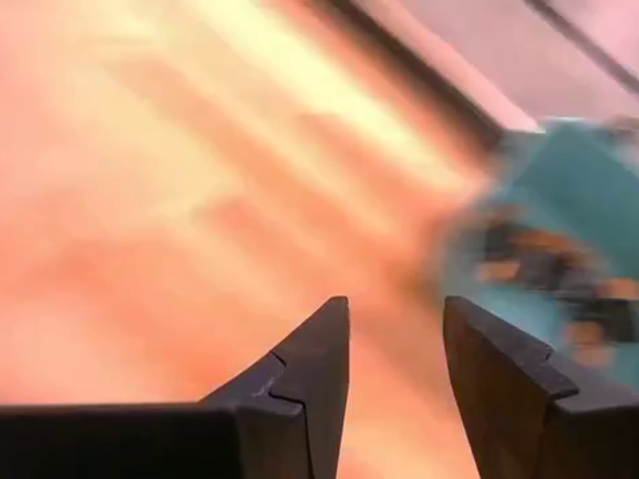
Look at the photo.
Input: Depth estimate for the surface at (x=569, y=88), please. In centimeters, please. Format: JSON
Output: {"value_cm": 149.5}
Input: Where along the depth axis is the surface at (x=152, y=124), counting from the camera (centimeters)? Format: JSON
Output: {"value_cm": 29.6}
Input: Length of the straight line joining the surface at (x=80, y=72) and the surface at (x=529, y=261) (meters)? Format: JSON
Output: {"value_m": 0.333}
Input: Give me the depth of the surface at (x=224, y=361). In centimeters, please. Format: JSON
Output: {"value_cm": 26.7}
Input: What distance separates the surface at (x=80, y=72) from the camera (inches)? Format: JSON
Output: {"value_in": 11.7}
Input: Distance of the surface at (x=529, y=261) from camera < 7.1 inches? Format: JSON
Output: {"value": false}
